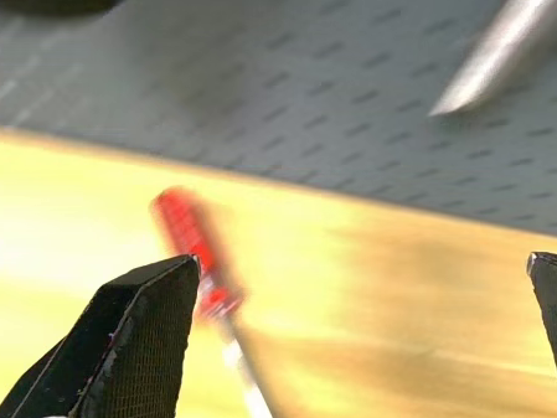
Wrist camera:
the spot at pixel (316, 238) depth (from camera):
30.3 cm
the spot at pixel (349, 366) camera distance:
25.6 cm
measured depth of the spot at pixel (445, 263):
30.0 cm
true distance the spot at pixel (349, 366) to the spot at pixel (413, 34):
16.8 cm
viewer distance to the spot at pixel (180, 150):
32.1 cm
more distant of the spot at pixel (413, 34) / the spot at pixel (439, 186):
the spot at pixel (439, 186)
the spot at pixel (485, 251) depth from viewpoint:
30.7 cm
